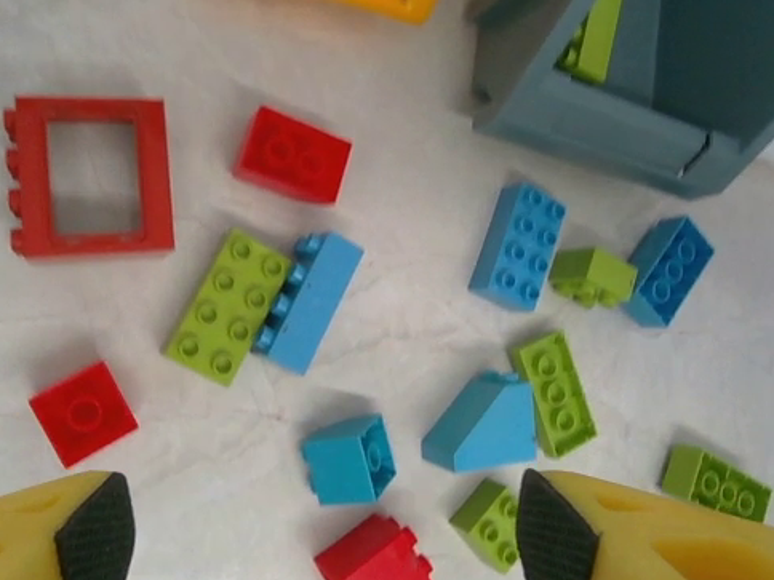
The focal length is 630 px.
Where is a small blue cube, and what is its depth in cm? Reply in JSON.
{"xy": [349, 457], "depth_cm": 28.1}
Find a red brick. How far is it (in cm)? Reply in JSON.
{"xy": [375, 572], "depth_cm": 27.6}
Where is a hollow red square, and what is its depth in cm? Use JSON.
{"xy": [88, 174], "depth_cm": 27.7}
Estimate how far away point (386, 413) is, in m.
0.32
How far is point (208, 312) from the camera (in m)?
0.27
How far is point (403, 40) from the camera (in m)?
0.34
